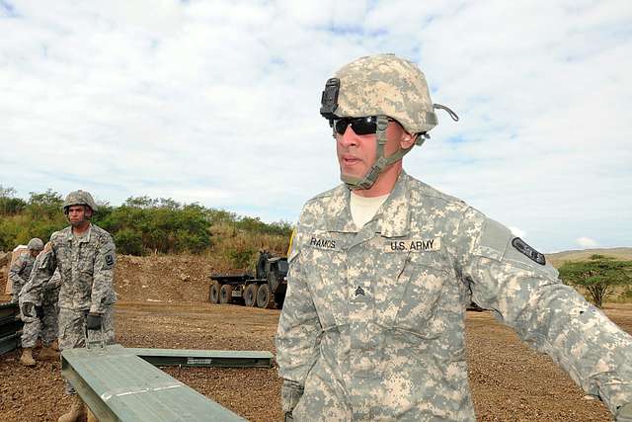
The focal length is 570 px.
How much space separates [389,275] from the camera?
1.64 m

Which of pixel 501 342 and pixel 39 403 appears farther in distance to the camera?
pixel 501 342

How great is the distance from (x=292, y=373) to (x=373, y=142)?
0.80 m

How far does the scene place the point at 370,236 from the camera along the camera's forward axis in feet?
5.53

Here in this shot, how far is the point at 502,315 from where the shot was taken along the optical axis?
143cm

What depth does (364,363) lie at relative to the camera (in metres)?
1.62

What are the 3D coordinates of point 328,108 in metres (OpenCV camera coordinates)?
(0.04, -0.33, 1.81)

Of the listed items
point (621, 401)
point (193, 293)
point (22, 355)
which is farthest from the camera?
point (193, 293)

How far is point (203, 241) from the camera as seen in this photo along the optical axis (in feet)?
115

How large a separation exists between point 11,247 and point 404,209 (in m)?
31.9

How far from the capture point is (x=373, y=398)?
160 cm

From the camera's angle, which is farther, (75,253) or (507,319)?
(75,253)

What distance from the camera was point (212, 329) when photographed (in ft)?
39.8

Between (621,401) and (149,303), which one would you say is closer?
(621,401)

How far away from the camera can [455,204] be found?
63.8 inches

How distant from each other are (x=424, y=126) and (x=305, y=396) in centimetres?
93

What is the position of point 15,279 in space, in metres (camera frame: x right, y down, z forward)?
(-5.09, 1.15, 9.56)

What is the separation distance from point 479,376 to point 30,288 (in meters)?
5.87

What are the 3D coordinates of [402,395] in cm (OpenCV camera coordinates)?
(24, 52, 159)

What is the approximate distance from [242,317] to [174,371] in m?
9.11

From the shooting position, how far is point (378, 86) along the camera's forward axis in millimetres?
1785

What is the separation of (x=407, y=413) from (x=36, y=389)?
5.79m

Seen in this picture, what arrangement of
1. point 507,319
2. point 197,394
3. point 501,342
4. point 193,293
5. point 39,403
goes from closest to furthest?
point 507,319 → point 197,394 → point 39,403 → point 501,342 → point 193,293
